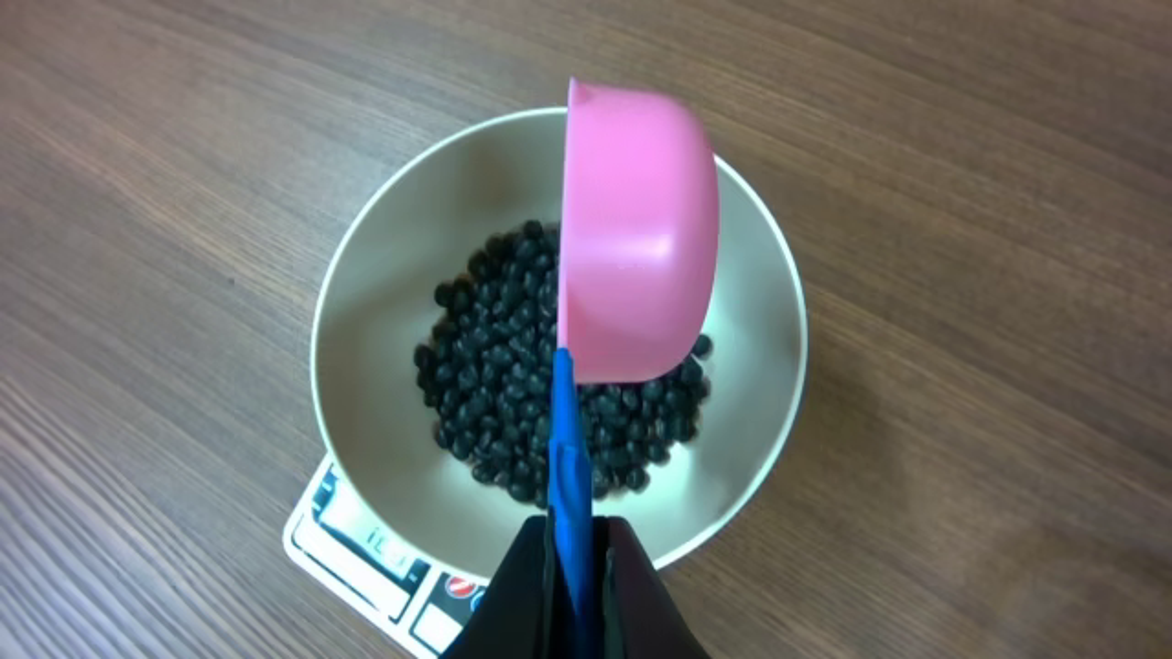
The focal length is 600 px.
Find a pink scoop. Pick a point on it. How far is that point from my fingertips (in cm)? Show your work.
Where the fingertips would meet: pixel (578, 546), depth ≈ 9.5 cm
Pink scoop: pixel (641, 204), depth ≈ 11.8 cm
Ahead = object depth - fingertip depth = 11.8 - 9.5 = 2.3 cm
Right of the fingertips ≈ 1.2 cm
Down from the fingertips ≈ -5.9 cm
Distance = √(ahead² + right² + down²) = √(2.3² + 1.2² + (-5.9)²) = 6.4 cm
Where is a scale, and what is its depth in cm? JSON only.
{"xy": [412, 597], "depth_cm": 26.2}
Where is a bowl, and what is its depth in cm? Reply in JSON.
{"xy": [478, 183], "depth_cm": 24.0}
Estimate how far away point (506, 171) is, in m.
0.239
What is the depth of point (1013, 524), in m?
0.255
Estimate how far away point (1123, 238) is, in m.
0.280
